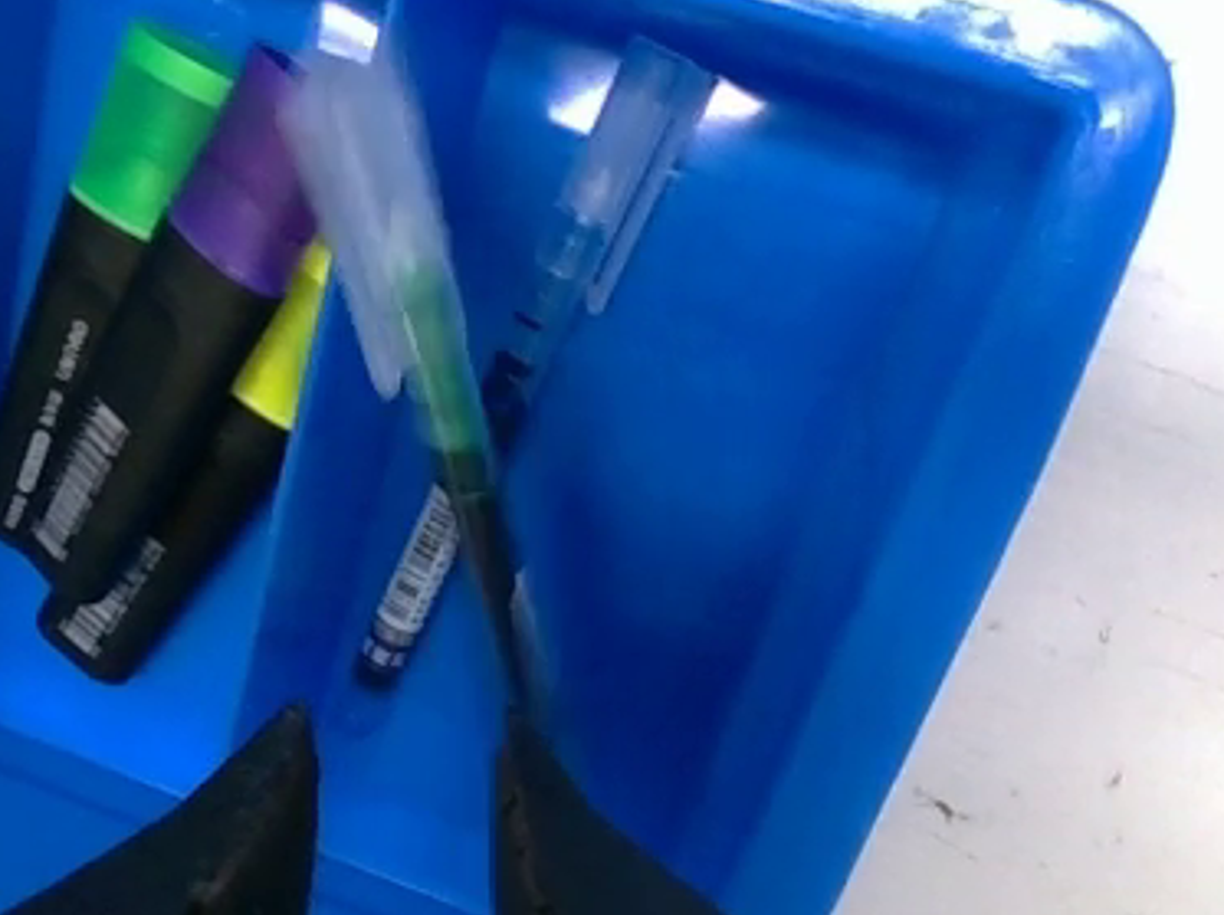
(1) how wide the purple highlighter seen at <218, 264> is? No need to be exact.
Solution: 1 in
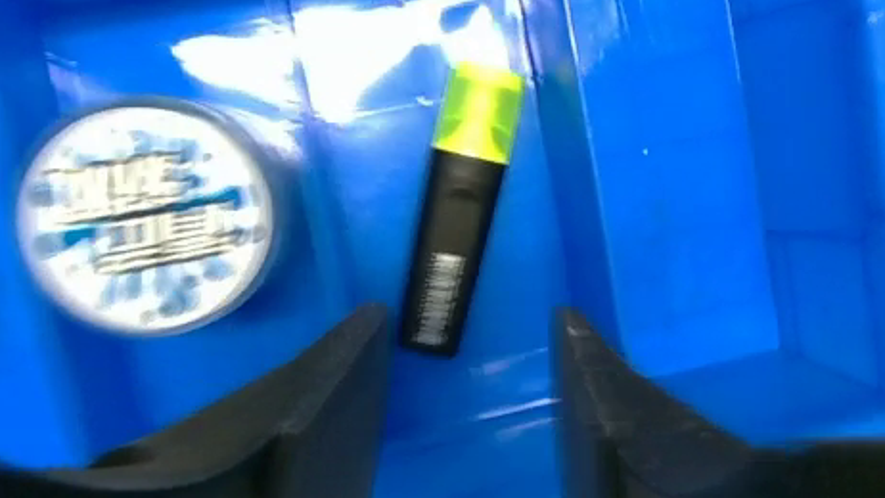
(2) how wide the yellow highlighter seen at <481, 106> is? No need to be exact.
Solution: 1 in
